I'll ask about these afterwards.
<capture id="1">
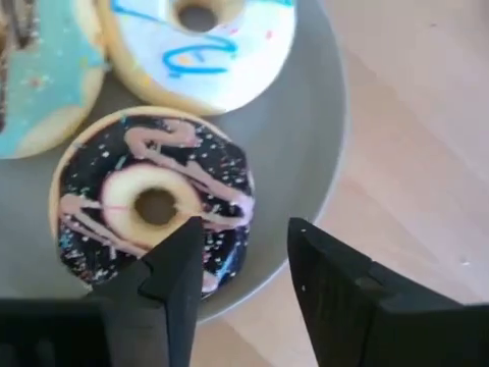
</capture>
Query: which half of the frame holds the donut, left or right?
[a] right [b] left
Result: [b]
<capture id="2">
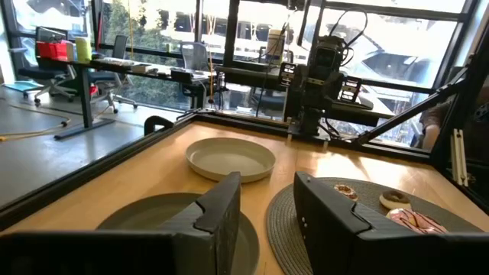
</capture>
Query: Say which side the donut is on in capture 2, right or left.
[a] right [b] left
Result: [a]
